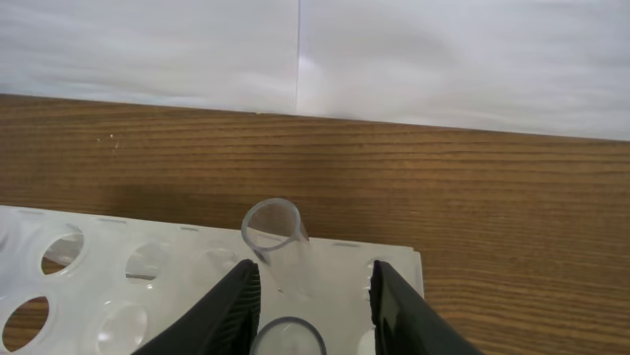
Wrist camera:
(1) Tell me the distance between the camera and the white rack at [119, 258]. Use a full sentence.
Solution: Relative to the camera, the white rack at [119, 258] sits at a depth of 0.122 m.
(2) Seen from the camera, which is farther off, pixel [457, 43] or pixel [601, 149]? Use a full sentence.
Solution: When pixel [457, 43] and pixel [601, 149] are compared by camera distance, the farther is pixel [601, 149].
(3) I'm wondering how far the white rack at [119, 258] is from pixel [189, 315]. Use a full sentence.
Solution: The white rack at [119, 258] lies at a distance from pixel [189, 315] of about 0.075 m.
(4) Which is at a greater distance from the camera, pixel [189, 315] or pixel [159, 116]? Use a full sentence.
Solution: In terms of distance to the camera, between pixel [189, 315] and pixel [159, 116] the larger belongs to pixel [159, 116].
